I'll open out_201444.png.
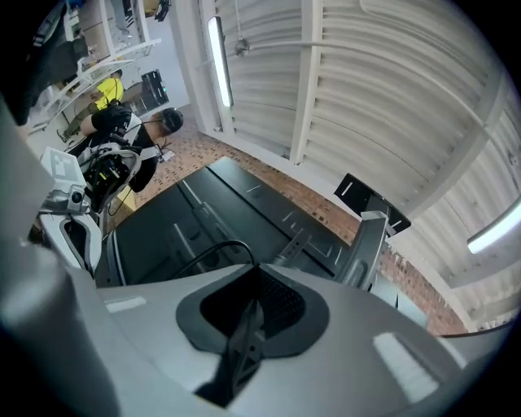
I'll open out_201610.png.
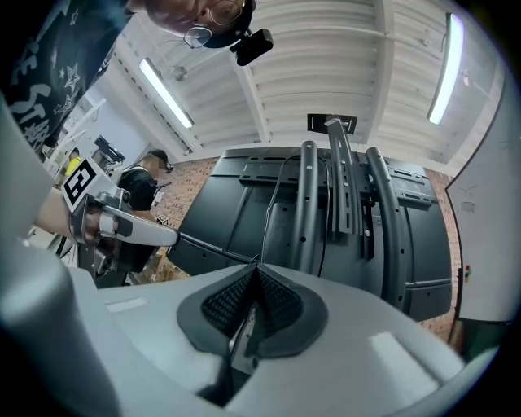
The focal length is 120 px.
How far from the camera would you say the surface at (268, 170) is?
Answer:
0.39 metres
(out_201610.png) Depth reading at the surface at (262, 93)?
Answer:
1.22 metres
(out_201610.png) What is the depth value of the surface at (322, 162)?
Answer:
0.35 metres
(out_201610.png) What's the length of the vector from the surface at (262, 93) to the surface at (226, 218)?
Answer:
1.66 metres
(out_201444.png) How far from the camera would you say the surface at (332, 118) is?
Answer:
0.98 metres
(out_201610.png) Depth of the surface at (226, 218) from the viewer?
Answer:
0.43 metres
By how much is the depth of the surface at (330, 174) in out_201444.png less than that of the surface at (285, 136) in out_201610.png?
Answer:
0.31 metres
